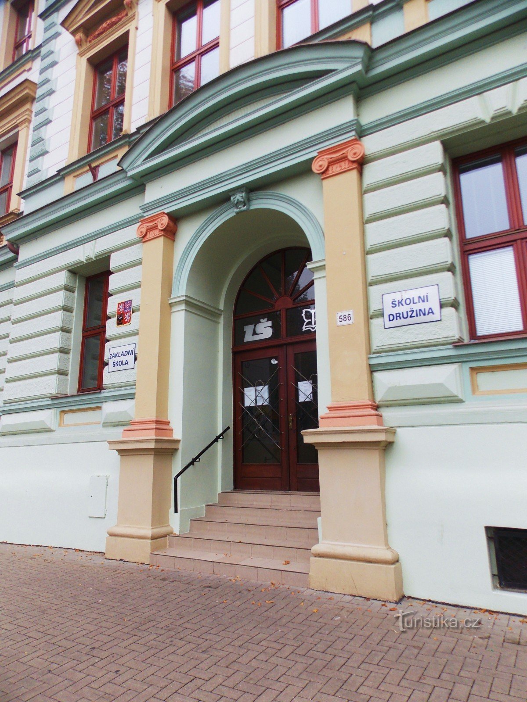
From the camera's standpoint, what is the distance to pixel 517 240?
4.89 meters

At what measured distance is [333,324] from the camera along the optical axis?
5289mm

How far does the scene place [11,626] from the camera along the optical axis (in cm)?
411

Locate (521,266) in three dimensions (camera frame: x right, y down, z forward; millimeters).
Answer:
(2554, -838, 4836)

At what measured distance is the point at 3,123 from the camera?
11461 mm

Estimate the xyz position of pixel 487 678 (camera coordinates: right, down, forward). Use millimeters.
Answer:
(1359, 1992, 2963)

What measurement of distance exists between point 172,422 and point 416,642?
4.08 metres

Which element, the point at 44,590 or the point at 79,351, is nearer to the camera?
the point at 44,590

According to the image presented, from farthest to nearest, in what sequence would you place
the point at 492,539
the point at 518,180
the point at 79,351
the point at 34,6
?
the point at 34,6
the point at 79,351
the point at 518,180
the point at 492,539

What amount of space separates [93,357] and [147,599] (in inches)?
188

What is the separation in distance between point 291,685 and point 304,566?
205 centimetres

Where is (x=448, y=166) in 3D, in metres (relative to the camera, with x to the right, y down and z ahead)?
(2.00, -1.99, 5.26)

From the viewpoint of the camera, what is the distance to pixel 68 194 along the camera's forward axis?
8531mm

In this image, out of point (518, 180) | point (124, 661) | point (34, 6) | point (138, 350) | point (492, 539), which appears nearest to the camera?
point (124, 661)

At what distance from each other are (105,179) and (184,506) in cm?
537

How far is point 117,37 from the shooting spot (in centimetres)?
907

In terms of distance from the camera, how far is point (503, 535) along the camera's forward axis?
13.7 feet

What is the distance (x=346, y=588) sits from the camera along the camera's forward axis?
14.8 ft

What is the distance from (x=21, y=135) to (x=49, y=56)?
1.79 m

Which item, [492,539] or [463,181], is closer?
[492,539]

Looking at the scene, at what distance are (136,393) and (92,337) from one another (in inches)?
88.5

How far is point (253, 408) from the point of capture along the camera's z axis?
7379mm

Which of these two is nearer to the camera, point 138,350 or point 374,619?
point 374,619
